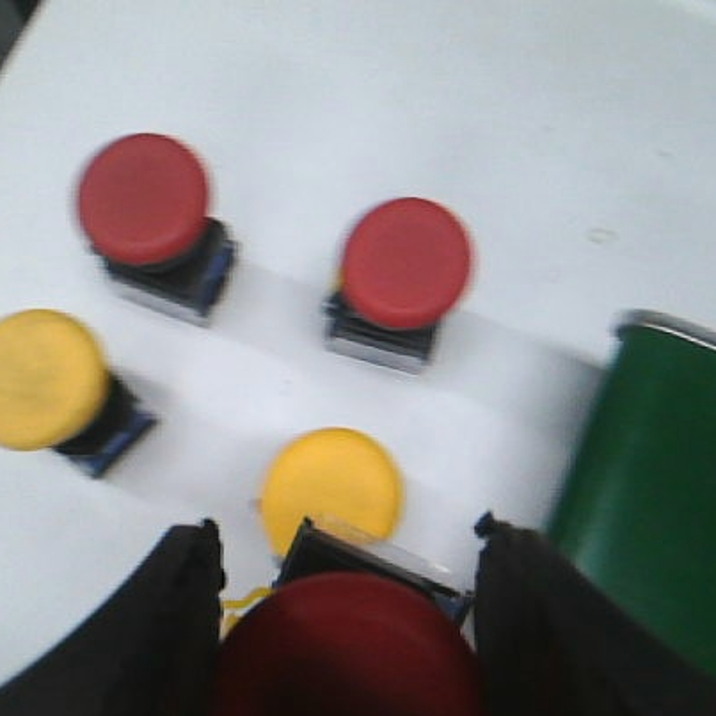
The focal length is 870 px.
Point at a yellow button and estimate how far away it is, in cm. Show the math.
Pixel: (36, 377)
Opposite edges: (12, 314), (55, 443)
Apparent size = √((55 − 12)² + (443 − 314)²) = 136 px
True size ≈ 3.7 cm
Depth = focal length × true size / apparent size = 870 × 3.7 / 136 = 23.7 cm
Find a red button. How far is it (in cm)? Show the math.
Pixel: (143, 194)
Opposite edges: (143, 134), (143, 263)
Apparent size = 263 − 134 = 129 px
True size ≈ 3.7 cm
Depth = focal length × true size / apparent size = 870 × 3.7 / 129 = 25.0 cm
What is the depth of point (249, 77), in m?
0.332
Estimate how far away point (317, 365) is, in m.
0.311
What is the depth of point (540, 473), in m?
0.306
